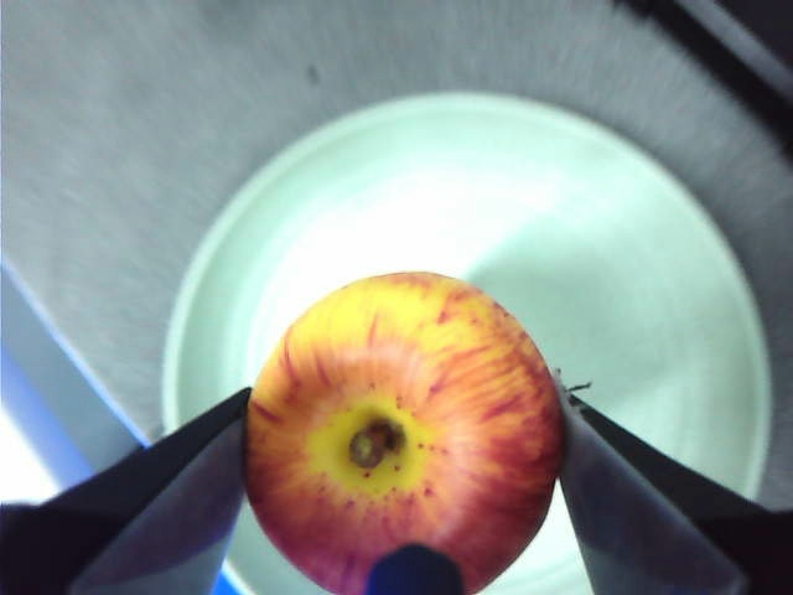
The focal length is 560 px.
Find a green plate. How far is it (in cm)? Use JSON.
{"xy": [508, 195], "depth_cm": 20.5}
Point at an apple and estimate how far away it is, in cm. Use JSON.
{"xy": [405, 415], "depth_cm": 10.6}
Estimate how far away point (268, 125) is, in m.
0.230
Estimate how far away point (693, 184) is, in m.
0.206
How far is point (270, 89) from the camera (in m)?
0.231
